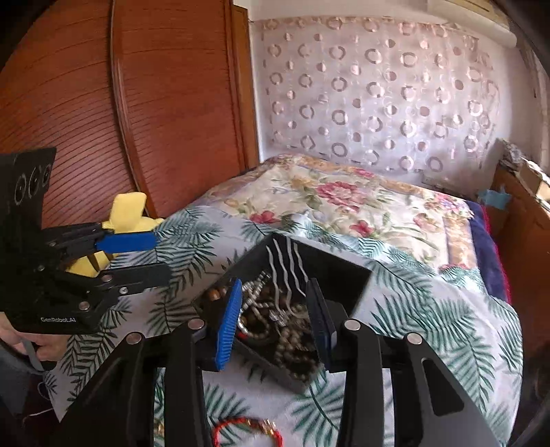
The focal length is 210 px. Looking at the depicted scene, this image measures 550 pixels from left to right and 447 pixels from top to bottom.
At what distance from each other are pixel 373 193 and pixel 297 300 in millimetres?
981

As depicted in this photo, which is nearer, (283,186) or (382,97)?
(283,186)

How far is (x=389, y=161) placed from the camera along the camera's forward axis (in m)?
1.649

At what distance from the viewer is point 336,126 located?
1724 millimetres

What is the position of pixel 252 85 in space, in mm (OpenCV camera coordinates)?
(-221, -1498, 1781)

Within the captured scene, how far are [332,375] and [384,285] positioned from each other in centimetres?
13.3

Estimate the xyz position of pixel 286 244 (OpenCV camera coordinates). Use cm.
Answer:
(1.4, 1.4, 23.9)

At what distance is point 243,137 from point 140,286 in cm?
131.2

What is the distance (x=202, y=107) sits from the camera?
91.1cm

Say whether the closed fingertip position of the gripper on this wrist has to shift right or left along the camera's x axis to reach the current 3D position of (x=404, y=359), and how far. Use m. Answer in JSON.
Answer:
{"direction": "right", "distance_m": 0.048}

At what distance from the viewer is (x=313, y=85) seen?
62.30 inches

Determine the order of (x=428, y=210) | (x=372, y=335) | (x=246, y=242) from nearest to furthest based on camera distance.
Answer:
(x=372, y=335) < (x=246, y=242) < (x=428, y=210)

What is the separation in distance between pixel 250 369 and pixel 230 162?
122.4 cm

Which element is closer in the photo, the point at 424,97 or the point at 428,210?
the point at 428,210

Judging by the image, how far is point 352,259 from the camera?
0.281 metres

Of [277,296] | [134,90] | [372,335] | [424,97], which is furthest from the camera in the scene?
[424,97]

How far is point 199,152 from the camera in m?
1.006

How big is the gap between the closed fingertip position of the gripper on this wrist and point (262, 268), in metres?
0.121

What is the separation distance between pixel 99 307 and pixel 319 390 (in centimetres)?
18.5

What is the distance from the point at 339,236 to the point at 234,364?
1.902 ft

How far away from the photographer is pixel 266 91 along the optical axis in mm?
1828

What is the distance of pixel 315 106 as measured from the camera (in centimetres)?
170.7

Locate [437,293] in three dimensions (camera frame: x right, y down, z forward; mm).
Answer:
(216, 81, 209)

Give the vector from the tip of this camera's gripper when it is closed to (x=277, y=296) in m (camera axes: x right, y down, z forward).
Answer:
(0.002, 0.029, 0.080)

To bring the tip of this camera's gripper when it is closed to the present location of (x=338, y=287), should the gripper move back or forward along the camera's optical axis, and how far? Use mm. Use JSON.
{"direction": "forward", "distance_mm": 82}

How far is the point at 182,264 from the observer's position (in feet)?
0.981

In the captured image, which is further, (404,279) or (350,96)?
(350,96)
